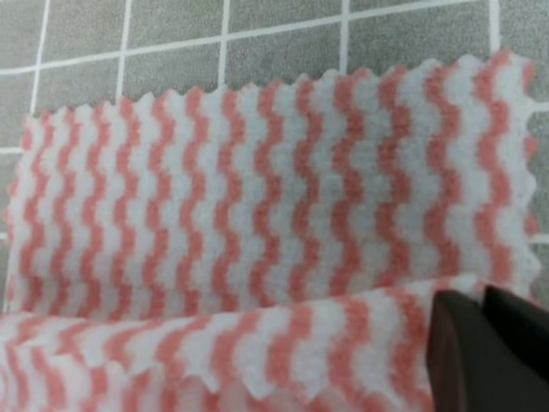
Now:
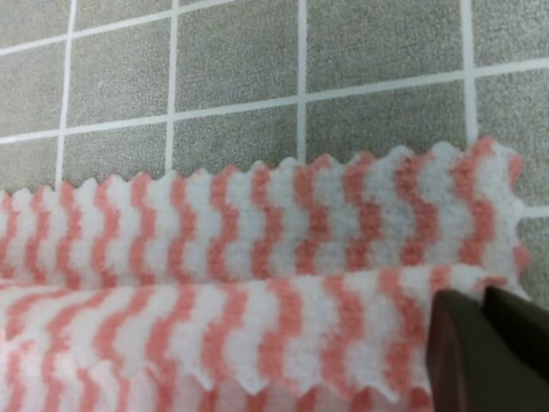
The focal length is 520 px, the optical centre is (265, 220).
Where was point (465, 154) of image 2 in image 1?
[486, 63]
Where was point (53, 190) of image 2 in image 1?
[113, 104]
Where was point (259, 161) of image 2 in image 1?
[304, 74]
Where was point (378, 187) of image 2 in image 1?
[410, 93]
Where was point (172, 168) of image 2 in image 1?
[224, 83]
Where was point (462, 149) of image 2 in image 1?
[485, 59]
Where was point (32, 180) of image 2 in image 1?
[93, 97]
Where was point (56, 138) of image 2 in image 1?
[117, 59]
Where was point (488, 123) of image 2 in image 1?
[509, 34]
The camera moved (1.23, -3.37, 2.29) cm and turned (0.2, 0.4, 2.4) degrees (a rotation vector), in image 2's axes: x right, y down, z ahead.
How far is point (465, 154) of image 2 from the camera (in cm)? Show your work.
In image 1: (486, 63)
Lens distortion: small
Corrected for the turn = (486, 63) rotated by (-0.2, -0.4, -2.4) degrees = (475, 56)
Parallax in y = 56 - 154 = -98 px
Pixels from centre = 56 - 220 = -164 px
Depth = (focal length · move down - pixels from centre · move ahead) / parallax = (520 · (-3.37) - (-164) · 2.29) / (-98) = (-1752.4 - (-375.56)) / (-98) = -1376.84 / (-98) = 14.0 cm
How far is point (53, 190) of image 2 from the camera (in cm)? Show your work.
In image 1: (113, 104)
Lens distortion: small
Corrected for the turn = (113, 104) rotated by (-0.2, -0.4, -2.4) degrees = (104, 112)
Parallax in y = 112 - 190 = -78 px
Pixels from centre = 112 - 220 = -108 px
Depth = (focal length · move down - pixels from centre · move ahead) / parallax = (520 · (-3.37) - (-108) · 2.29) / (-78) = (-1752.4 - (-247.32)) / (-78) = -1505.08 / (-78) = 19.3 cm
